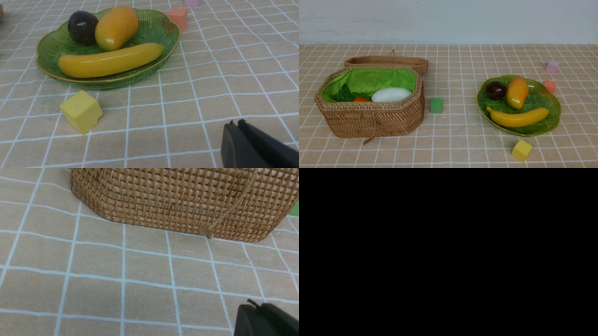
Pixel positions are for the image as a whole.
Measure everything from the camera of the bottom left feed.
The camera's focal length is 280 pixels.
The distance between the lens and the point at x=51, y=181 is 32.3 centimetres.
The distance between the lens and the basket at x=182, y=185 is 26.0 centimetres.
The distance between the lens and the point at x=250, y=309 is 10.7 centimetres.
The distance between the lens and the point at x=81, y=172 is 28.8 centimetres.
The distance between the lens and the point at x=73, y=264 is 24.9 centimetres.
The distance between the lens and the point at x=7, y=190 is 29.3 centimetres.
